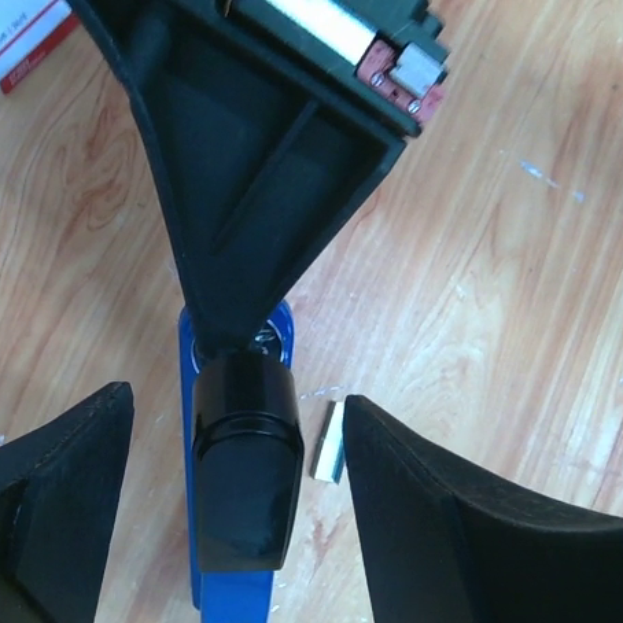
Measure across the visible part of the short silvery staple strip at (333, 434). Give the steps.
Physical size ≈ 3.9 cm
Edge pixels: (324, 481), (341, 401)
Apparent size = √((341 − 324)² + (481 − 401)²) = 82 px
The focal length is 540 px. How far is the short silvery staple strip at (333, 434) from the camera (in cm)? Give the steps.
Distance from the camera = focal length × physical size ÷ apparent size = 540 × 3.9 ÷ 82 = 25.7 cm
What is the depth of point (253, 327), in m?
0.149
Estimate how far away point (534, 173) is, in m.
0.276
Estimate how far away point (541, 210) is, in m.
0.277
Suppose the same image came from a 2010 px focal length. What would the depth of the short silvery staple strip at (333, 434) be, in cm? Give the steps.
Distance from the camera = focal length × physical size ÷ apparent size = 2010 × 3.9 ÷ 82 = 95.6 cm
